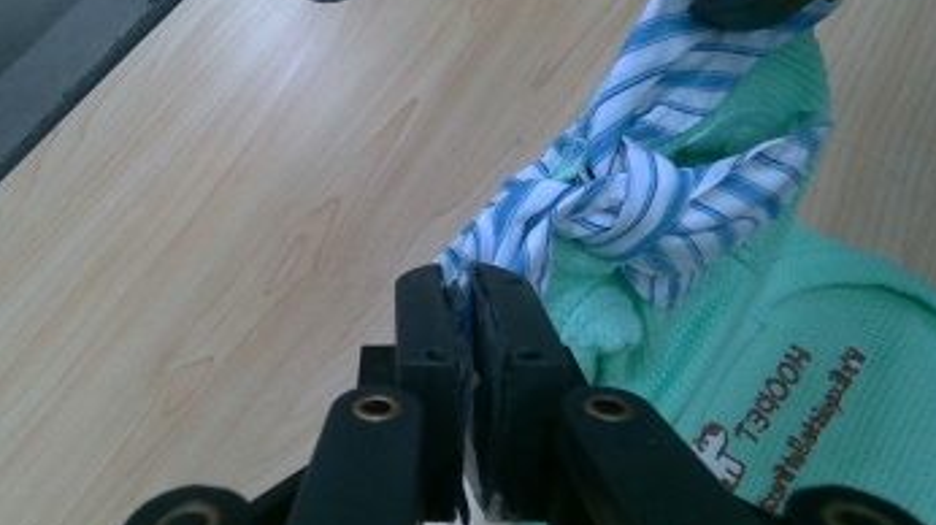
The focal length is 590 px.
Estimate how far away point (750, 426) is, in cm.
21.4
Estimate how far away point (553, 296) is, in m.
0.115
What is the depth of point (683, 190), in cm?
10.4
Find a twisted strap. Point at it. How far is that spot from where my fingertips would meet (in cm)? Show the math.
Where the fingertips would meet: pixel (451, 315), depth ≈ 11.2 cm
Twisted strap: pixel (658, 215), depth ≈ 10.1 cm
Ahead = object depth - fingertip depth = 10.1 - 11.2 = -1.1 cm
Right of the fingertips ≈ 3.5 cm
Down from the fingertips ≈ -1.8 cm
Distance = sqrt(ahead^2 + right^2 + down^2) = sqrt((-1.1)^2 + 3.5^2 + (-1.8)^2) = 4.1 cm
